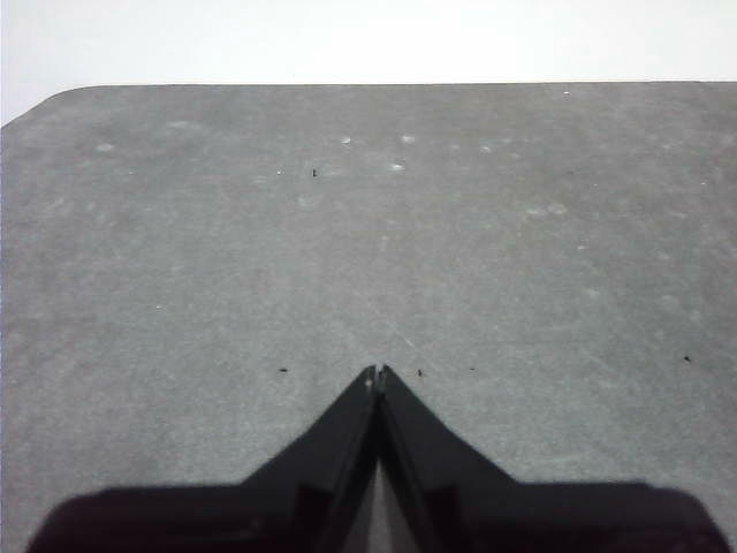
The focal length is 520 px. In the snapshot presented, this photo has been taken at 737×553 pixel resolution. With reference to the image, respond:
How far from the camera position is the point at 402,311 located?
1.048 ft

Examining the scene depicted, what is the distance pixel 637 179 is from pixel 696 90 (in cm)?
32.0

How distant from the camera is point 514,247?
1.238 feet

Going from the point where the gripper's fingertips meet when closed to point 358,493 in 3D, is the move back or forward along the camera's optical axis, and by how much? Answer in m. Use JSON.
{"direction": "back", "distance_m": 0.031}

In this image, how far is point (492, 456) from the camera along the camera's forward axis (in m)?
0.237

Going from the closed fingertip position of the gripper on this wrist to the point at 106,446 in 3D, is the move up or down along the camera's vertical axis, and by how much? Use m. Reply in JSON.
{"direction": "down", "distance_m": 0.051}

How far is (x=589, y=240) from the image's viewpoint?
0.384 metres

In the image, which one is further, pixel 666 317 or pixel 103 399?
pixel 666 317

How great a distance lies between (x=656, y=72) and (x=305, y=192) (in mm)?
549

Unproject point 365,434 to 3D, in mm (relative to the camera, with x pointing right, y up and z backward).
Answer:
(-2, -32, -105)

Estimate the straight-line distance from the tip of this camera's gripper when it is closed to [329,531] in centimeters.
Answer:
6.0

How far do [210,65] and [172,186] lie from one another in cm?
30.4

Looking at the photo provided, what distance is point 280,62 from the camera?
0.684 metres

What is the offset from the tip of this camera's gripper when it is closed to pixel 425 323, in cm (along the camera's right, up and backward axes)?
(2.9, 0.0, -17.8)

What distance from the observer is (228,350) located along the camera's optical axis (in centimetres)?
29.3

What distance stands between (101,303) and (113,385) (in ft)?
0.246

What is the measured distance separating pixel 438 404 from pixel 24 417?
202mm

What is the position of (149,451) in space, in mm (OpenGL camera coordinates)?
(-104, -80, -241)

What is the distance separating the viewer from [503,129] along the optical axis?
22.35 inches

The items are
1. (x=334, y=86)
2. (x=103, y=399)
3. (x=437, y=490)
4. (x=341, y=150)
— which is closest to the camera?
(x=437, y=490)

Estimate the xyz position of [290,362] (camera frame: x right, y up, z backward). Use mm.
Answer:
(-47, -46, -285)

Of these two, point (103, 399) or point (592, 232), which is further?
point (592, 232)

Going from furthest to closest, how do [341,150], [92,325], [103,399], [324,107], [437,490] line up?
[324,107] → [341,150] → [92,325] → [103,399] → [437,490]

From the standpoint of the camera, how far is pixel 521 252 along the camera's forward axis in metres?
0.372

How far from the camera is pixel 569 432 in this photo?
0.814 feet

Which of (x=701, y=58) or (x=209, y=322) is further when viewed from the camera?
(x=701, y=58)

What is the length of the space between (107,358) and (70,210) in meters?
0.192
